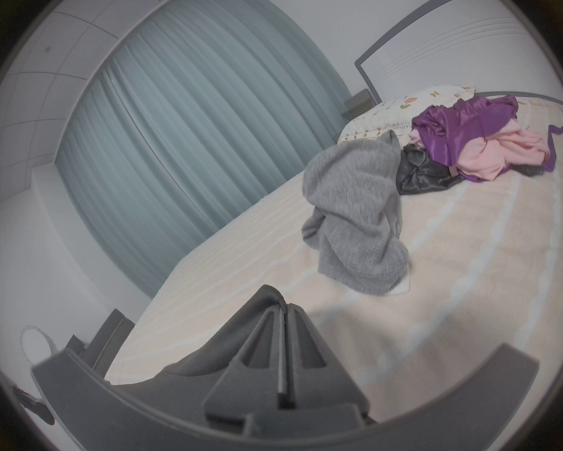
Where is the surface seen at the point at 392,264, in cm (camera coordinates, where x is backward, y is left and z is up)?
(-11.5, -9.4, -3.3)

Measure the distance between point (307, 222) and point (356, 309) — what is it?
0.593 feet

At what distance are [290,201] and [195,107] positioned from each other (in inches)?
48.23

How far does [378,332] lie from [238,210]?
54.08 inches

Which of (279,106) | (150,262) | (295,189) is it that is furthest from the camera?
(150,262)

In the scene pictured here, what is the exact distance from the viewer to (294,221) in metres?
0.417

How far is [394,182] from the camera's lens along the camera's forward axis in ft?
0.683

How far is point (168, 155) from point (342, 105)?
5.330 ft

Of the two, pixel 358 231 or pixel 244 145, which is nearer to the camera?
pixel 358 231

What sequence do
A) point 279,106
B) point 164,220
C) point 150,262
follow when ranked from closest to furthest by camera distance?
point 279,106 < point 164,220 < point 150,262

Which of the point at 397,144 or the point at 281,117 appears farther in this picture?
the point at 281,117

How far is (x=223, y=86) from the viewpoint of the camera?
969 mm

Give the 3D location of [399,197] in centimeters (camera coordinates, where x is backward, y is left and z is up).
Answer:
(-22.8, -20.0, 4.6)

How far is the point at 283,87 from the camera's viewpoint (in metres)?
1.043

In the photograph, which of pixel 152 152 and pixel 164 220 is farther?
pixel 164 220

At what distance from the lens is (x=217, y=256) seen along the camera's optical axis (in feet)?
1.998

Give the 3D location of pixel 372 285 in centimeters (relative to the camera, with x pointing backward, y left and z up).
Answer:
(-12.7, -8.4, -5.4)

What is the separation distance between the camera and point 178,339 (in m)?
0.272

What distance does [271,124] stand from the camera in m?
1.148

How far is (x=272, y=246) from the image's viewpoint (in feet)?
1.243

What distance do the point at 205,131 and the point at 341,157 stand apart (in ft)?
4.352

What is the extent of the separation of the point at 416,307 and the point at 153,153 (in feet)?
5.874

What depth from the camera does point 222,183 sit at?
128.3cm
